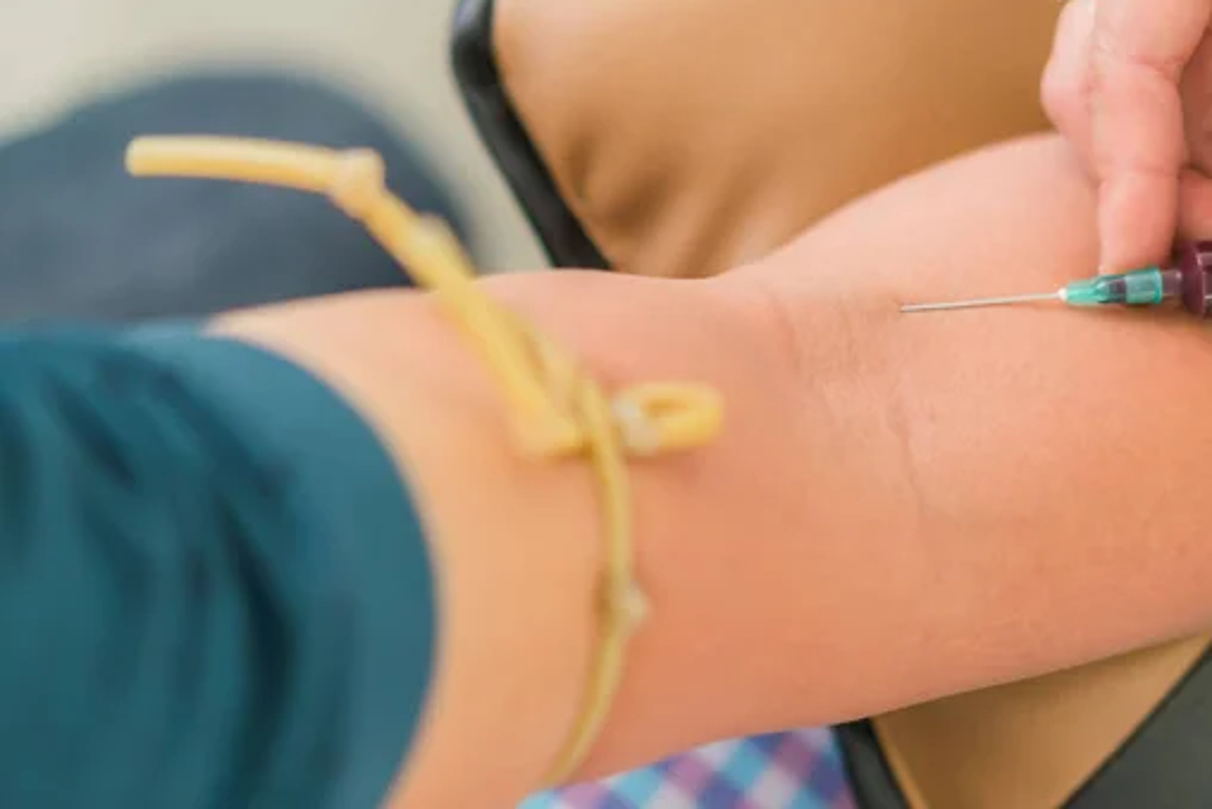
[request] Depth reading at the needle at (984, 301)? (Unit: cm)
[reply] 36.3 cm
